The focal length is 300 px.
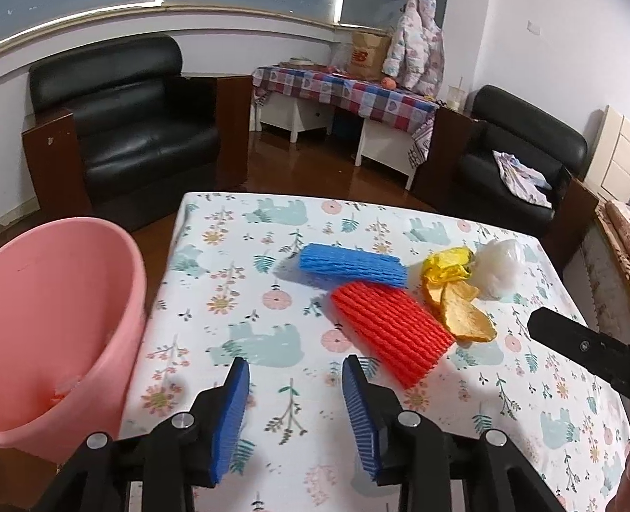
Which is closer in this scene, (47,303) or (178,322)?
(178,322)

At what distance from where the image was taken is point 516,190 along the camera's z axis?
1.12m

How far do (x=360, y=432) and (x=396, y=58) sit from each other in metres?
1.94

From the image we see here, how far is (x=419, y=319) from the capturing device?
21.5 cm

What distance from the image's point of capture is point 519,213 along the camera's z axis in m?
1.12

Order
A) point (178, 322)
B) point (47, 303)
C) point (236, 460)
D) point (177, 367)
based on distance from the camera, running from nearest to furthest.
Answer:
point (236, 460) → point (177, 367) → point (178, 322) → point (47, 303)

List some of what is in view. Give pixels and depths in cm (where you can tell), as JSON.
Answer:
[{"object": "red net", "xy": [388, 332]}, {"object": "blue net", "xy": [349, 265]}, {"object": "pink bin", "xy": [39, 330]}, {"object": "table", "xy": [251, 262], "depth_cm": 26.2}]

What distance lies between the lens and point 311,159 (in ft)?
5.90

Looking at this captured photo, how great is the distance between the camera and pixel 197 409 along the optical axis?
79mm

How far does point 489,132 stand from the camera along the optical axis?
1476 millimetres

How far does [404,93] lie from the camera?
58.40 inches

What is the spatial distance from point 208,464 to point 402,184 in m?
1.80

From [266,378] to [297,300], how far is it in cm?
7.4

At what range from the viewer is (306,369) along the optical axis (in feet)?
0.63

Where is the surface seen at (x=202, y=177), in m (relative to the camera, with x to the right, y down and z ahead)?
(-0.456, -0.334, 1.138)

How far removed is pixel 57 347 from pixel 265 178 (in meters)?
1.35

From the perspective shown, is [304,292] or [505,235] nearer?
[304,292]

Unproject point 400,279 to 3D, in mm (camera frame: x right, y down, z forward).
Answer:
(68, 18, 232)
